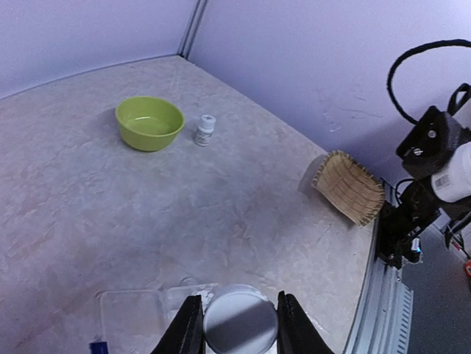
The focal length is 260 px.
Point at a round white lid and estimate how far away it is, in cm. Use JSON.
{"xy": [241, 318], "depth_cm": 8.5}
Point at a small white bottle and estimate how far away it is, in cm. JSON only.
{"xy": [207, 123], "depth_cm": 43.6}
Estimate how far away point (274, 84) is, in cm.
71.8
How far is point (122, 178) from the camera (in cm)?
34.6
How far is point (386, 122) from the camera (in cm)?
60.0
